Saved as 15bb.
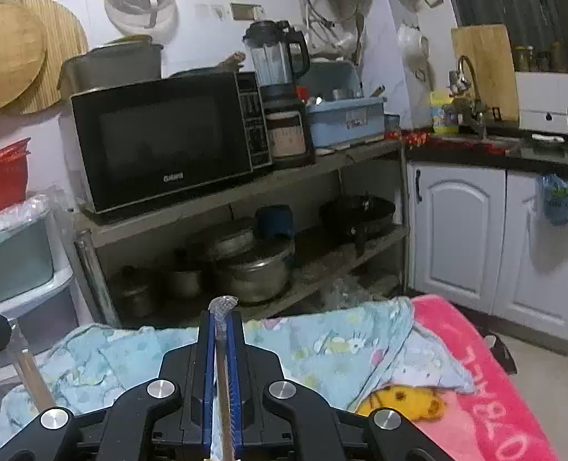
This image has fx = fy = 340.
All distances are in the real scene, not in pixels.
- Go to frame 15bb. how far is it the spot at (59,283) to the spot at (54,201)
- 0.178 m
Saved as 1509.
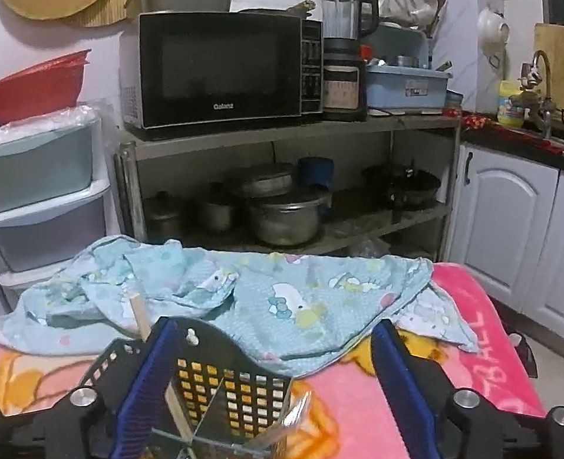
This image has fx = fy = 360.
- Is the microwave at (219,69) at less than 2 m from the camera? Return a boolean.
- True
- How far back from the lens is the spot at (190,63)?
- 0.702 m
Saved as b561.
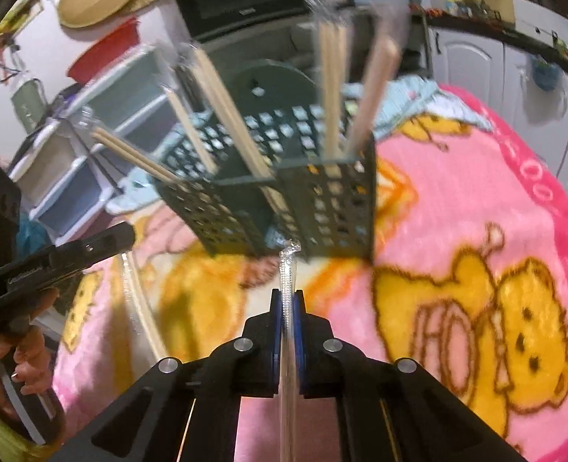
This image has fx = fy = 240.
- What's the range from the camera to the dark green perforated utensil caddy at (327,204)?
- 0.162 m
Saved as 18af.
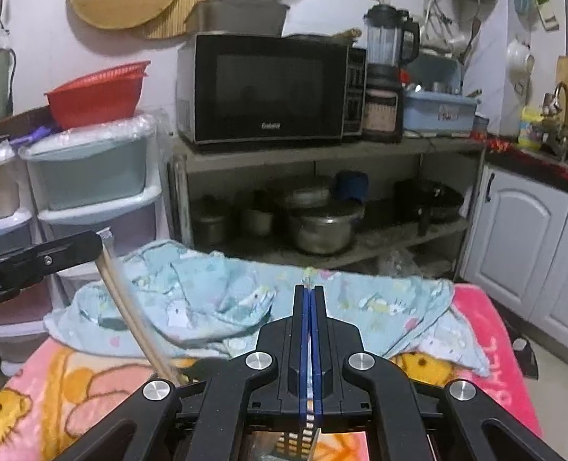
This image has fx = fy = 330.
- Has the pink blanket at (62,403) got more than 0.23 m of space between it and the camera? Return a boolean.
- True
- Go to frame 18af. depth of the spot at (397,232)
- 1.157 m
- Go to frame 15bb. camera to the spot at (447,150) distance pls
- 1.148 m
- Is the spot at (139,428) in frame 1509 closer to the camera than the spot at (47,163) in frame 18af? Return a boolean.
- True
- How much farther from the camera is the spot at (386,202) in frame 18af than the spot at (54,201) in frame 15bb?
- 0.822 m
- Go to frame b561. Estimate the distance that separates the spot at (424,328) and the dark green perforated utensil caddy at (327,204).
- 0.119 m
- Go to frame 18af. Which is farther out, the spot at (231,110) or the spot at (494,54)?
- The spot at (494,54)
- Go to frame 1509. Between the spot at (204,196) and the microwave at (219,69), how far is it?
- 0.449 m
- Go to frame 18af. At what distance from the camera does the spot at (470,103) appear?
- 1.056 m
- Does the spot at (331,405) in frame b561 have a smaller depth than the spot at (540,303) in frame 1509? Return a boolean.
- True
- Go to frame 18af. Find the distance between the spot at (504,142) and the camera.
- 1.081 m
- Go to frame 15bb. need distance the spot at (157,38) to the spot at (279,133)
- 0.555 m
